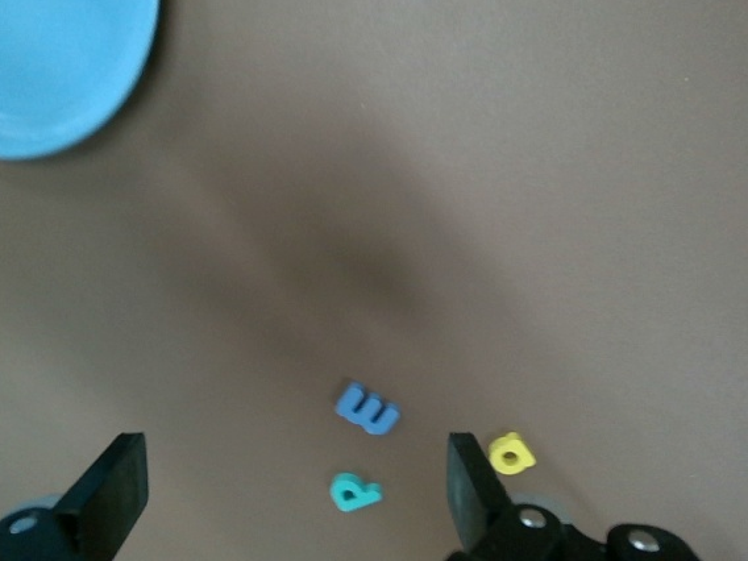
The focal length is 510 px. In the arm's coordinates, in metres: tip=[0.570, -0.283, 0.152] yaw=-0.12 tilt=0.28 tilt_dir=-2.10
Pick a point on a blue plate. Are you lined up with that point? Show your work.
Blue plate: pixel (32, 21)
Going straight down, the gripper lands at: (341, 267)
Offset right in the picture ≈ -0.171 m
Offset up in the picture ≈ 0.143 m
Picture right, in the arm's axes = (cos(yaw), sin(yaw)) = (cos(-0.12), sin(-0.12)) = (0.993, -0.120)
Picture up, in the arm's axes = (-sin(yaw), cos(yaw)) = (0.120, 0.993)
Move = offset right × picture right + offset up × picture up = -0.171 × (0.993, -0.120) + 0.143 × (0.120, 0.993) = (-0.153, 0.163) m
Target = tip + move = (0.570, -0.283) + (-0.153, 0.163) = (0.417, -0.120) m
Length of the move = √((-0.153)² + 0.163²) = 0.224 m
Lined up (within 0.02 m)? 0.224 ≥ 0.02, so no
